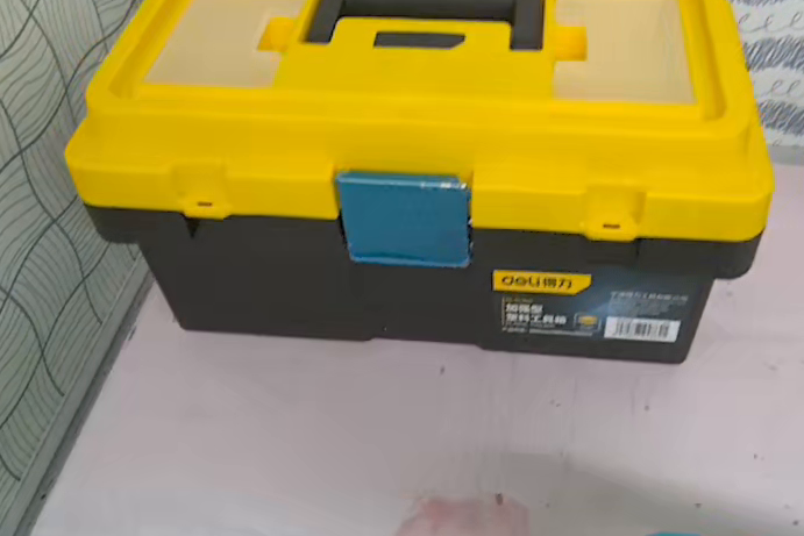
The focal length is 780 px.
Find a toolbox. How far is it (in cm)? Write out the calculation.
Position in the image: (377, 149)
Opposite edges: (66, 151), (769, 167)
Apparent size = sqrt((769 - 66)^2 + (167 - 151)^2) = 703 px
Real size: about 35.0 cm
Distance = focal length * real size / apparent size = 780 * 35.0 / 703 = 38.8 cm
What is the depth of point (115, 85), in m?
0.40
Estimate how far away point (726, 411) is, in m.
0.47
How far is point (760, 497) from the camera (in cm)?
42.9
